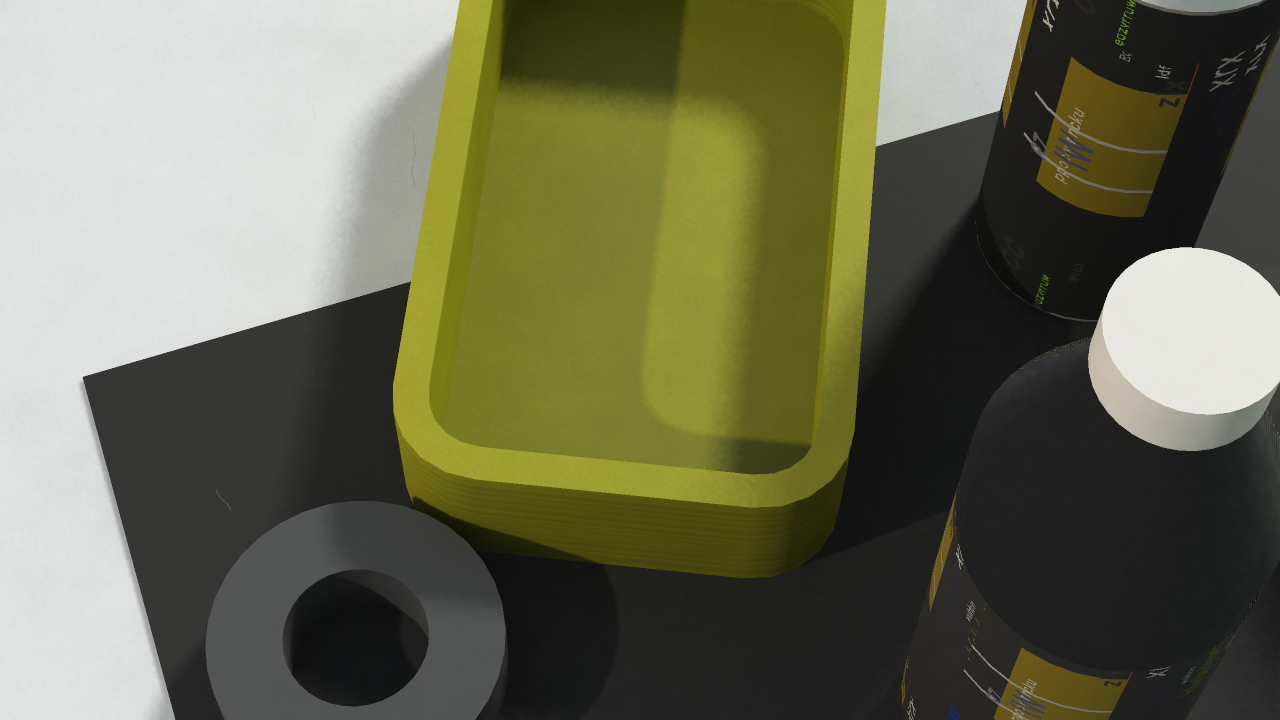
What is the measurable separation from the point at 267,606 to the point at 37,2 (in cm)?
19.3

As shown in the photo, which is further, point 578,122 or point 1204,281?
point 578,122

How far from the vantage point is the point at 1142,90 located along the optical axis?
51.3 centimetres

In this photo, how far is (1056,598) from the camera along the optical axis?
16.89 inches

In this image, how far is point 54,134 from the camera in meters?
0.63

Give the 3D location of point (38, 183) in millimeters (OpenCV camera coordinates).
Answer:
(-150, -44, 620)

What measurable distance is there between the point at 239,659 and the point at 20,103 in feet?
0.57

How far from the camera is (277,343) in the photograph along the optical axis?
599mm

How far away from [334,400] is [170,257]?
0.191ft

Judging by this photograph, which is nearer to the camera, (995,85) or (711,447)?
(711,447)

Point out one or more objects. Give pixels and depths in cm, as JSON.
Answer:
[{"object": "bottle", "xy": [1112, 510], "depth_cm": 41.3}]

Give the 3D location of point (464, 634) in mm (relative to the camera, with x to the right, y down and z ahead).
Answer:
(-38, 60, 544)

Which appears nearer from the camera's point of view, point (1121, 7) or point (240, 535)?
point (1121, 7)

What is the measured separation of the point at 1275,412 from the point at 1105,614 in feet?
0.60

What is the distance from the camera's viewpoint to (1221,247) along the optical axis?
61.4 cm

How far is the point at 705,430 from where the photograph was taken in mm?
585

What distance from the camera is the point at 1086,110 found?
1.728 ft

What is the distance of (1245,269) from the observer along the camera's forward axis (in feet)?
1.30
